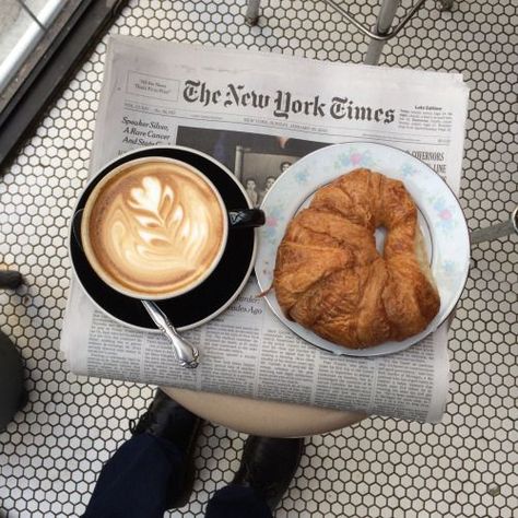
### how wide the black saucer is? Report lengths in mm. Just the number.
153

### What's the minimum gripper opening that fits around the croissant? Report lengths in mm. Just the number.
141

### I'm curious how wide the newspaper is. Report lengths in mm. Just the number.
312

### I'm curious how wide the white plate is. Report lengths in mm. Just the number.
180

